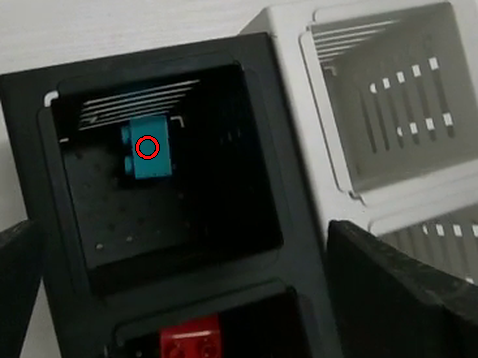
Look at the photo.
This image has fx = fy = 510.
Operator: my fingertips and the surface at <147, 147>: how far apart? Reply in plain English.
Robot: The Euclidean distance from the gripper fingertips to the surface at <147, 147> is 12.1 cm.
